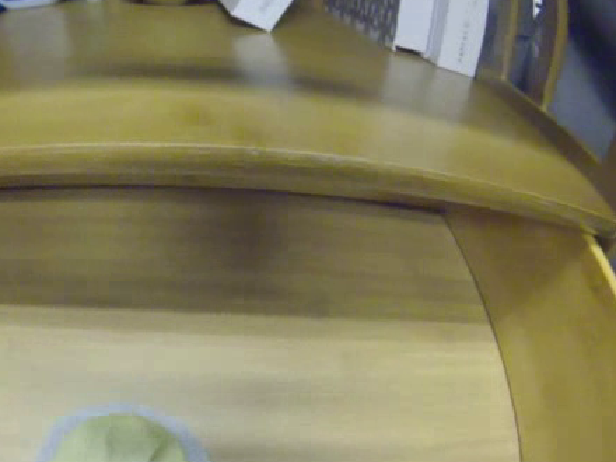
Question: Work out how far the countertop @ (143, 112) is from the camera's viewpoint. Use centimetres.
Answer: 16.3

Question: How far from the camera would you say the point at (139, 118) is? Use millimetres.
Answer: 159

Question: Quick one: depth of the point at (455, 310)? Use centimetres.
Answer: 29.4

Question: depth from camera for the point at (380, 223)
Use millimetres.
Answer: 340

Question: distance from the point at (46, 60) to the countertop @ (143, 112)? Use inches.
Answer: 3.9

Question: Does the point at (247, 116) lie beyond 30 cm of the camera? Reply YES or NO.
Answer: NO

